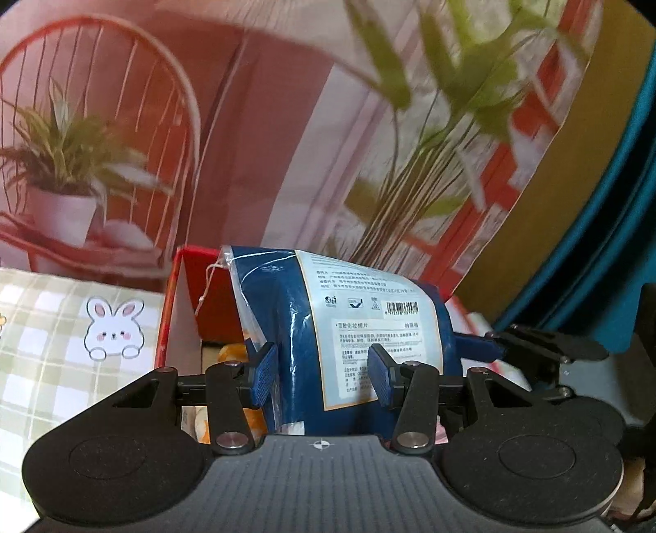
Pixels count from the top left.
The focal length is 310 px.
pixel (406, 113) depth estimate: 33.5 cm
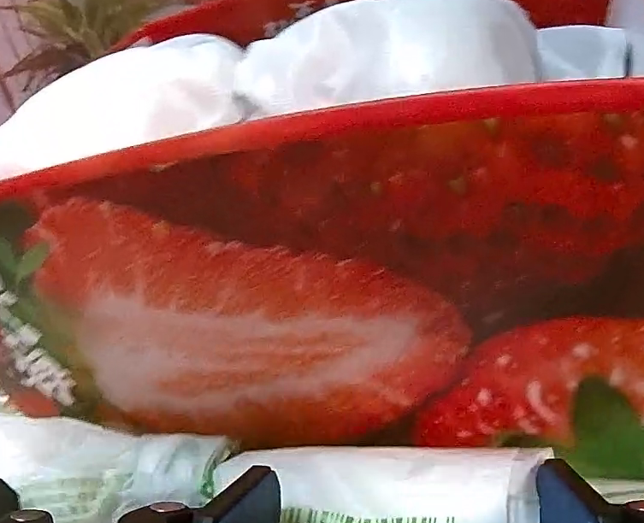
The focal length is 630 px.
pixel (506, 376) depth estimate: 16.6 cm
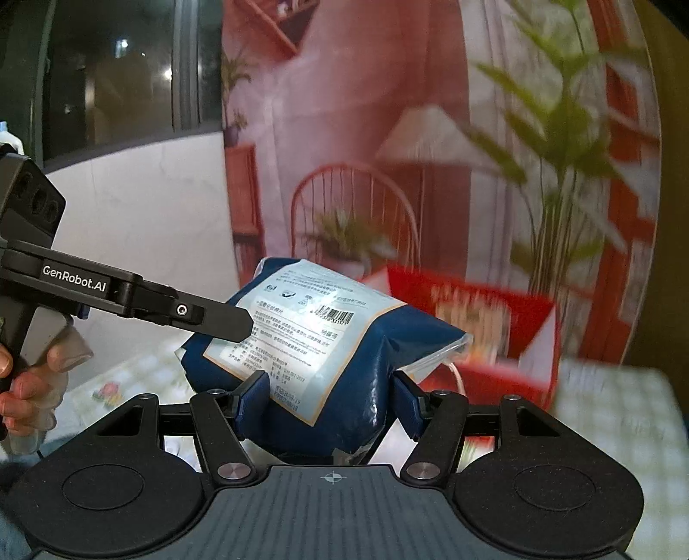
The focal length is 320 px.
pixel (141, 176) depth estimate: 106.5 cm
